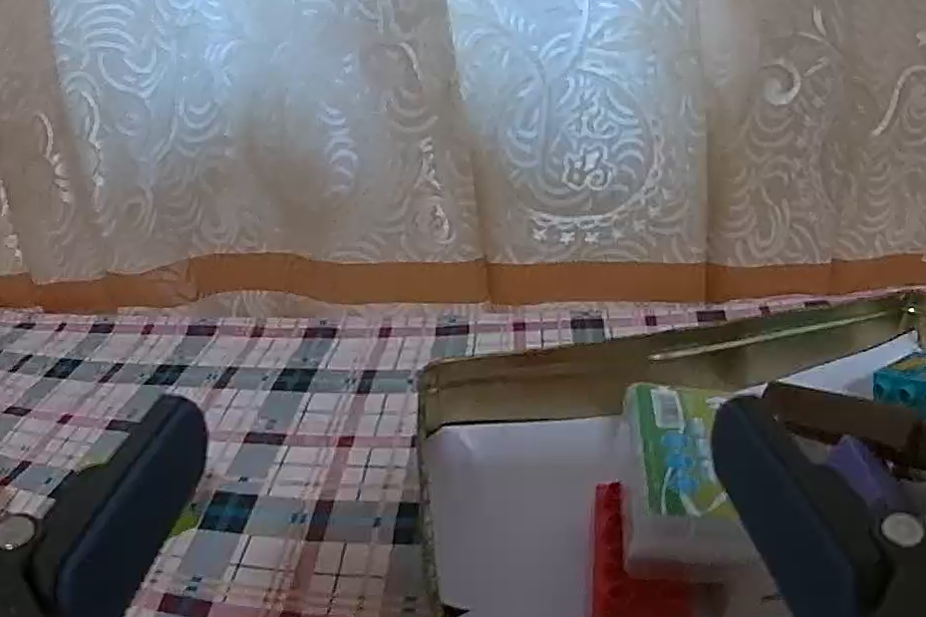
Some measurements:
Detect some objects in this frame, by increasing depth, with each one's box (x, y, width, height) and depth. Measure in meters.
yellow-green object: [621, 383, 139, 197]; 0.149 m
purple block: [825, 436, 85, 77]; 0.169 m

